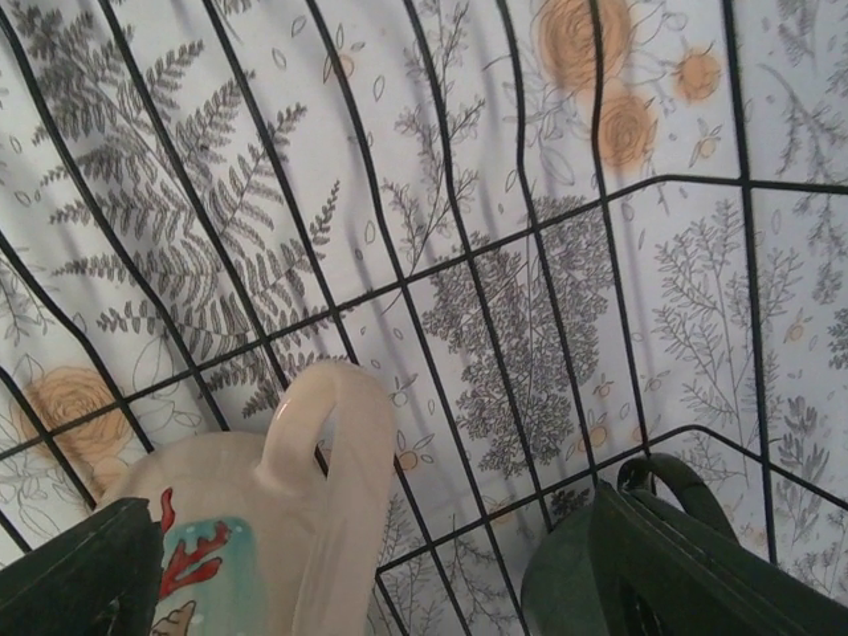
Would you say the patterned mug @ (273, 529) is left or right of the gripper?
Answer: left
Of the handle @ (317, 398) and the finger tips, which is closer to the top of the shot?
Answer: the handle @ (317, 398)
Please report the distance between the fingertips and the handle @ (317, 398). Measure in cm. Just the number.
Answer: 9.3
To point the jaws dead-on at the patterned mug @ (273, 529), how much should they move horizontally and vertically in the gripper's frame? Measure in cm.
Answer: 3.3 to the left and 5.1 down
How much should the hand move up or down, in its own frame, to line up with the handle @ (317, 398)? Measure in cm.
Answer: 3.0 down
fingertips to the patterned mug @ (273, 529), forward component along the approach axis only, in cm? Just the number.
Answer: 4.9
